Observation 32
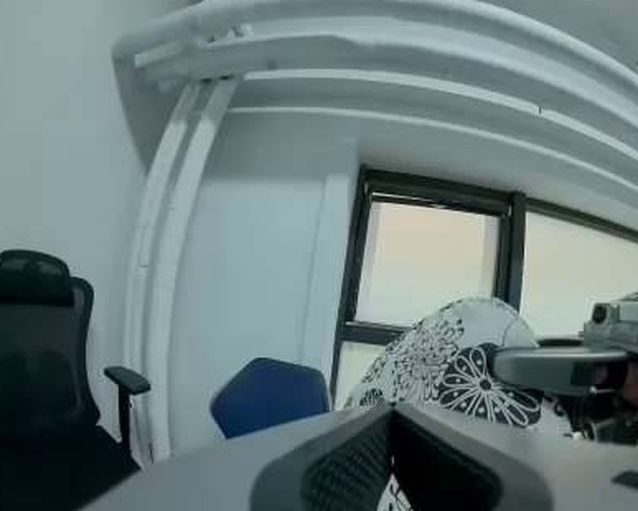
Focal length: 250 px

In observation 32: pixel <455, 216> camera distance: 47.6in
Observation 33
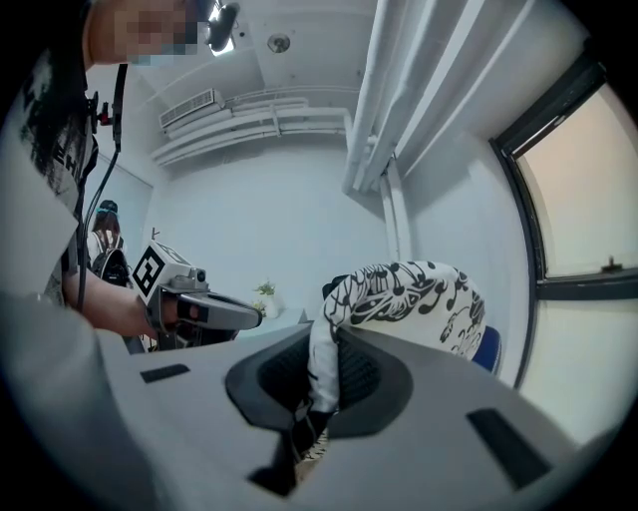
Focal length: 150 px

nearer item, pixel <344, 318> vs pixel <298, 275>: pixel <344, 318>
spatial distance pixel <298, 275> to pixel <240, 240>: 29.6in
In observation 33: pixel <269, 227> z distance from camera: 60.2in
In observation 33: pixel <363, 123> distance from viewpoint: 29.8in
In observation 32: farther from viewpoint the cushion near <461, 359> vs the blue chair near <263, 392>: the blue chair
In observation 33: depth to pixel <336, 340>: 3.4in
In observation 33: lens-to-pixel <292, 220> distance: 60.7in
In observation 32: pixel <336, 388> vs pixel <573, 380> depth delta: 44.2in
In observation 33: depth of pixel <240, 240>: 59.3in
